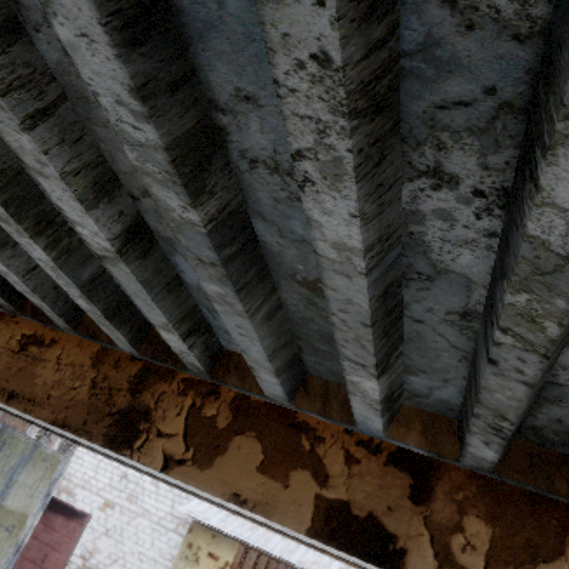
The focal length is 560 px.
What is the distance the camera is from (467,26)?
1.11 m

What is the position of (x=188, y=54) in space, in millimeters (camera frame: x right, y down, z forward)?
(-245, -565, 1411)

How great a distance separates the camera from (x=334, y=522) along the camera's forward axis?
109 inches

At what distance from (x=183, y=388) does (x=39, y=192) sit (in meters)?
1.49

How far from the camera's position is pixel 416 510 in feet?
9.01

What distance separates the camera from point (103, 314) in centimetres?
302

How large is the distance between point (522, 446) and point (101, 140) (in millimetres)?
2276

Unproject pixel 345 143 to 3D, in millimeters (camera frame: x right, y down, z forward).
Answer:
(123, -296, 1233)

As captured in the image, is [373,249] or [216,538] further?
[216,538]

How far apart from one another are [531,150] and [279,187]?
0.74 m

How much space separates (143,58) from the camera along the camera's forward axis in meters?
1.31

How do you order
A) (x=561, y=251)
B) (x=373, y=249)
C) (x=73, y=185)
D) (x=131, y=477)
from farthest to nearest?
(x=131, y=477)
(x=73, y=185)
(x=373, y=249)
(x=561, y=251)

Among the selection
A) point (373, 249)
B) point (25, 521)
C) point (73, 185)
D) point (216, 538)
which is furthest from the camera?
point (216, 538)

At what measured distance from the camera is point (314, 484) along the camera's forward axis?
290 cm

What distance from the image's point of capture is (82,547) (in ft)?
69.8

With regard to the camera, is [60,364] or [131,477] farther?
[131,477]

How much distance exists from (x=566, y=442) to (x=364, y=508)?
3.20 feet

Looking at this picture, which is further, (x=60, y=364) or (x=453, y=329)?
(x=60, y=364)

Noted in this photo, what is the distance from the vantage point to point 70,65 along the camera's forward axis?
161 cm

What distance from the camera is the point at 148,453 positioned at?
315cm

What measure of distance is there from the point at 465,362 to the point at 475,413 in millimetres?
196

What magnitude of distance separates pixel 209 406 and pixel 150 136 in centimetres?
210

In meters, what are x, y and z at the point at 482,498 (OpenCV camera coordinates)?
(0.95, 1.05, 2.73)
